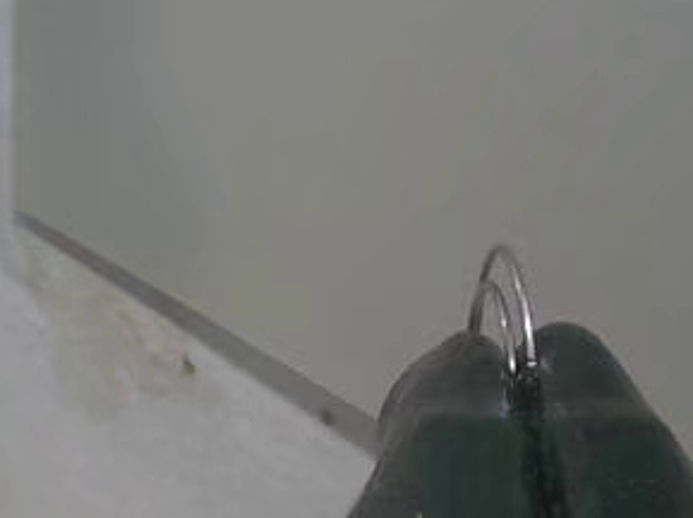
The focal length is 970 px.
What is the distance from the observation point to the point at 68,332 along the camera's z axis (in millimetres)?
297

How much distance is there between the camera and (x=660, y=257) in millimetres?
150

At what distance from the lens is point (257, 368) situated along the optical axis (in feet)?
0.764

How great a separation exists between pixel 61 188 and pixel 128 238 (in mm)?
34

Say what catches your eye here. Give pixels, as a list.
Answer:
- thin metal key ring [499, 281]

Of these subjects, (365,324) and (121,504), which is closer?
(365,324)

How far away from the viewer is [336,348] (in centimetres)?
21.1

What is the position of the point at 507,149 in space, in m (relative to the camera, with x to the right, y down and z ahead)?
(0.028, -0.019, 0.169)

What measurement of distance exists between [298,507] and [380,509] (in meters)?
0.168

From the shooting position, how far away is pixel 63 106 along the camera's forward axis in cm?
27.6

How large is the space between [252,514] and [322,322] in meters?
0.062

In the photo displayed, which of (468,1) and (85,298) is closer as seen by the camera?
(468,1)

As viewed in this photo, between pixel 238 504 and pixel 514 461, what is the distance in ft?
0.620

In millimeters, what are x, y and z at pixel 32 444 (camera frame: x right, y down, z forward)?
(-104, 62, 328)

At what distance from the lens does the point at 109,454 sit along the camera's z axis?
11.52 inches

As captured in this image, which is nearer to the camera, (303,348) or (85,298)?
(303,348)

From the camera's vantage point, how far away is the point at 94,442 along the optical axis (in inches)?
11.71

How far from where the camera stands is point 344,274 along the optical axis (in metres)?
0.205
